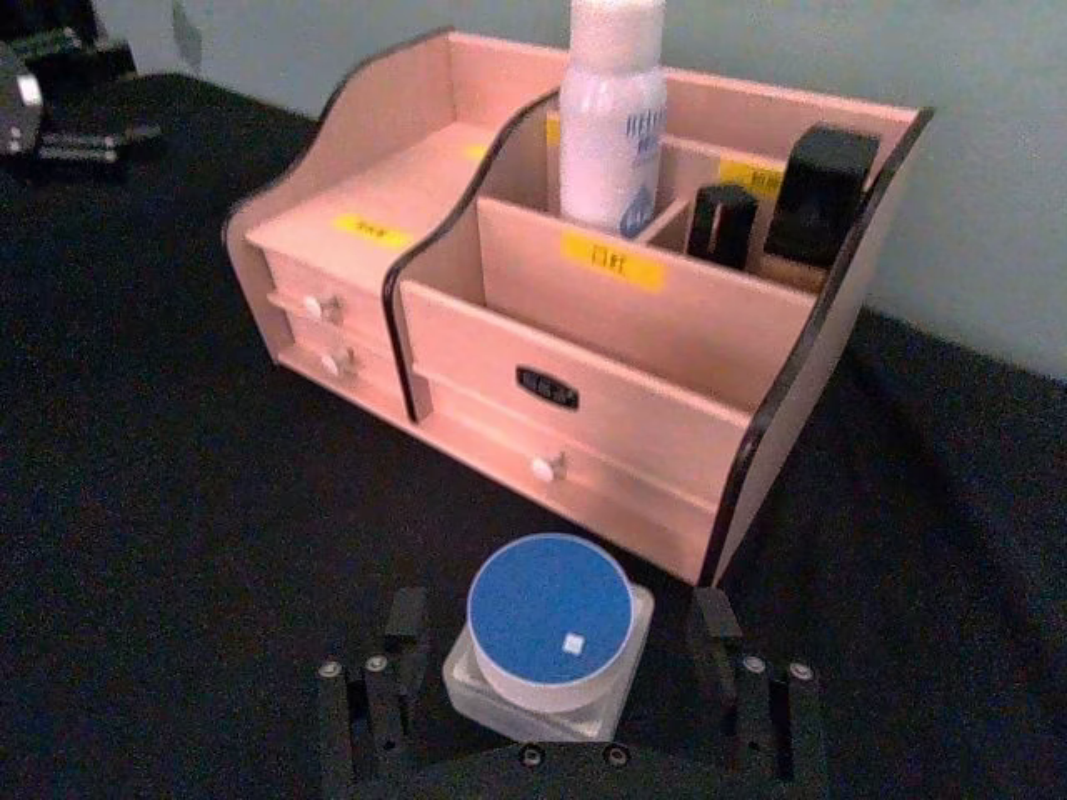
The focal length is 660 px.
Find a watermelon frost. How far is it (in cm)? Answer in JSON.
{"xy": [552, 625], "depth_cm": 20.5}
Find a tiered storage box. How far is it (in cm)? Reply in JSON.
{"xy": [636, 382], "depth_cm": 23.5}
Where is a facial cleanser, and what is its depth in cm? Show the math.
Position in the image: (611, 115)
Edges: (560, 117), (663, 119)
Size in the image = sqrt((663 - 560)**2 + (119 - 117)**2) = 103 px
Physical size ~ 4.2 cm
Depth = focal length * physical size / size in the image = 660 * 4.2 / 103 = 26.9 cm
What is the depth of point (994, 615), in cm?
25.5
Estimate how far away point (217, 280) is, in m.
0.457
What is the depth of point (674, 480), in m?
0.254
